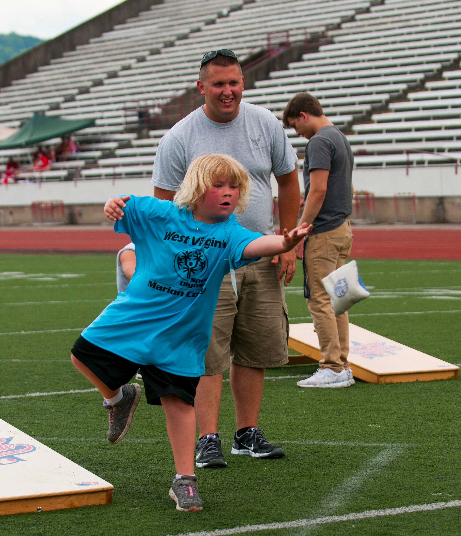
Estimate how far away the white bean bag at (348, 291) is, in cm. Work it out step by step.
Edges: (334, 270), (350, 307)
Physical span ≈ 22.3 cm
Span in pixels = √((350 − 334)² + (307 − 270)²) = 40 px
Focal length ≈ 1410 px
Distance = focal length × physical span ÷ span in pixels = 1410 × 22.3 ÷ 40 = 786.1 cm
